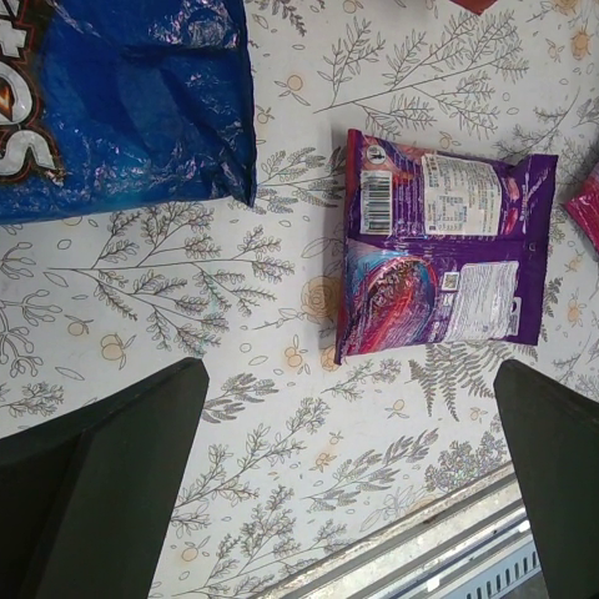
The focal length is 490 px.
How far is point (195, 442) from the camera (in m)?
0.277
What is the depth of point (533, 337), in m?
0.357
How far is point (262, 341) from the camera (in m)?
0.285
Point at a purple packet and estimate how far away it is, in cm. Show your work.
Pixel: (448, 230)
Edges: (441, 341), (452, 155)
Span in the image = sqrt((452 - 441)**2 + (341 - 155)**2) = 186 px
Actual span ~ 11.8 cm
Distance = focal length * actual span / span in the image = 490 * 11.8 / 186 = 31.1 cm
